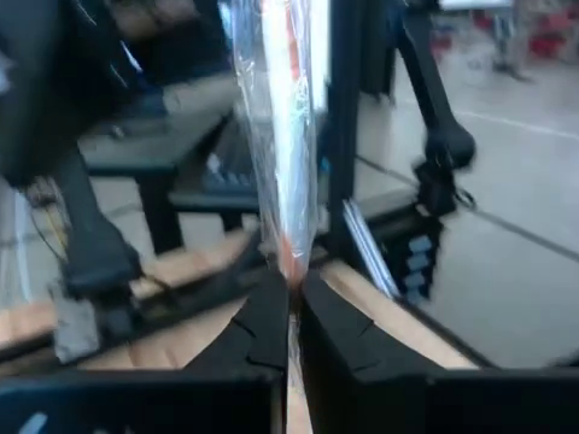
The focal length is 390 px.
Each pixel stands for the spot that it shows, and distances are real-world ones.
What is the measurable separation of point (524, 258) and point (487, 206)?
0.493m

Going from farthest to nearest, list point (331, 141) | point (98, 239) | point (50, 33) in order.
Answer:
point (331, 141) > point (98, 239) > point (50, 33)

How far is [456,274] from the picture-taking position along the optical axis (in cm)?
212.3

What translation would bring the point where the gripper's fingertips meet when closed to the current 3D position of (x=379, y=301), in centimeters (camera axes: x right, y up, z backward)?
(12.8, -10.3, -46.8)

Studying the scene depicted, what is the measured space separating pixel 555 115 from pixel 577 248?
6.988 ft

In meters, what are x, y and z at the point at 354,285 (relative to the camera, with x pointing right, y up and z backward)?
(0.097, -0.105, -0.610)

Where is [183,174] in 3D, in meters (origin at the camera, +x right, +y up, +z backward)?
(-0.214, 0.086, -0.774)

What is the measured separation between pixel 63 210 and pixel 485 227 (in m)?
2.529

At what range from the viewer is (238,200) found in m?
0.740

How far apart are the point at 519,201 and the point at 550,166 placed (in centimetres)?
65.7

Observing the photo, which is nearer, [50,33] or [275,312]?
[275,312]

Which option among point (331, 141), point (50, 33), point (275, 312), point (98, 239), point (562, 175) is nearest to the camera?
point (275, 312)

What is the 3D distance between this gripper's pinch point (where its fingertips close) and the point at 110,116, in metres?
0.103

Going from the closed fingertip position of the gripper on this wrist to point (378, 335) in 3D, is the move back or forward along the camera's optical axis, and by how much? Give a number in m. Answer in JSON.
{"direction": "back", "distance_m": 0.039}

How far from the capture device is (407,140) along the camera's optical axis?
3.385 meters

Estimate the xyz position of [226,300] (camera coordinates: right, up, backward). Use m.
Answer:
(-0.095, -0.124, -0.573)

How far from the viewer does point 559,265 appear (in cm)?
217.1

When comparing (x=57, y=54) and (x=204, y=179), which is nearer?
(x=57, y=54)

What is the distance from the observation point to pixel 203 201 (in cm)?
75.1

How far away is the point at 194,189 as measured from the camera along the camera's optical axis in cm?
76.7

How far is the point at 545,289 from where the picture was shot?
201.6cm

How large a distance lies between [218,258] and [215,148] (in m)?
0.305

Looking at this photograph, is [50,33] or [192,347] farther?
[192,347]

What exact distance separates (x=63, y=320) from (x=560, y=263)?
2.420m

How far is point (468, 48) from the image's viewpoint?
4282 mm

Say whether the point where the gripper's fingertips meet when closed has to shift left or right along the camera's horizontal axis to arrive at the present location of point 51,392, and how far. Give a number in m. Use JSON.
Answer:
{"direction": "left", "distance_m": 0.022}

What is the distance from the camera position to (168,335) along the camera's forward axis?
52.2 cm
